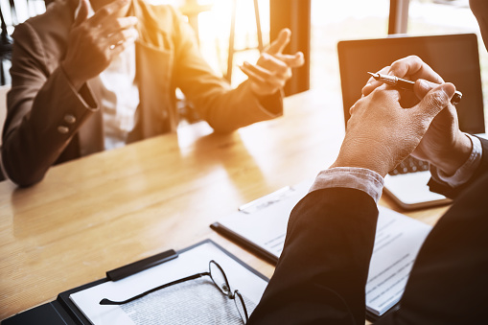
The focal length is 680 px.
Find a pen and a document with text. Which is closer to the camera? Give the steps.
Pen: at (407, 84), depth ≈ 82.2 cm
Document with text: at (385, 251), depth ≈ 97.0 cm
Comparison: 82.2 < 97.0
Closer: pen
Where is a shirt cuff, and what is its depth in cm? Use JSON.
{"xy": [351, 180], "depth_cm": 75.5}
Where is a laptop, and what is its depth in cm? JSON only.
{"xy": [447, 66], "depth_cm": 107.2}
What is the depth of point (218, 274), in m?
0.920
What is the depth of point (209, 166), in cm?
126.0
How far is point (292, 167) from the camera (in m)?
1.247
